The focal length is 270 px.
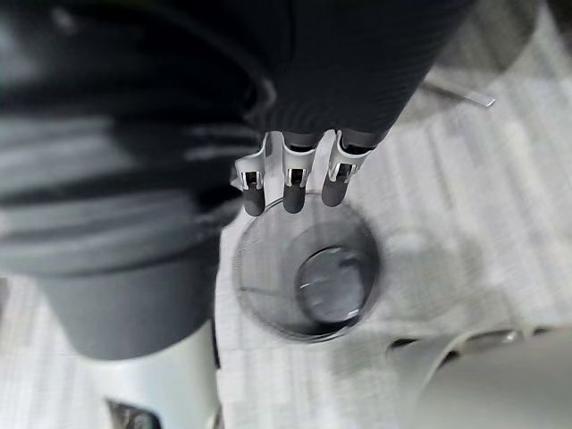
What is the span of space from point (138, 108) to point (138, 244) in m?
0.03

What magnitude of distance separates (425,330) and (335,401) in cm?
21.8

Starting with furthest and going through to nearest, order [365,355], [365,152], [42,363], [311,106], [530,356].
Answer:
[42,363] > [365,355] > [530,356] > [365,152] > [311,106]

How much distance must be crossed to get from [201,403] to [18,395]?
39.53 inches

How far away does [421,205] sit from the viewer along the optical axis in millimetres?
570

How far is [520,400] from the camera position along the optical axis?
19.2cm

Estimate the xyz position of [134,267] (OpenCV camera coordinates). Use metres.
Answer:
(-0.029, 0.009, 0.056)

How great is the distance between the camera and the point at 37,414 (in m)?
0.66

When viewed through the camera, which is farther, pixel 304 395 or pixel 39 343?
pixel 39 343

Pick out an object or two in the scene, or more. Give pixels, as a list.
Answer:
- small bin [243, 267]

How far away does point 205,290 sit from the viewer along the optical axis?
0.229 ft

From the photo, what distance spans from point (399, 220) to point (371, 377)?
12.46 inches

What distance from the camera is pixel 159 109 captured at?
0.148ft

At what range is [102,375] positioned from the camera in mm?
62

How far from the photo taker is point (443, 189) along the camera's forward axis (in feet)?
1.84

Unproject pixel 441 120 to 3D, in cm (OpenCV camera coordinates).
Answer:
(36.3, -23.3, 60.3)

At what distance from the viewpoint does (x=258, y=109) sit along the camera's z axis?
6.2 centimetres

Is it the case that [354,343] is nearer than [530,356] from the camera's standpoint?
No
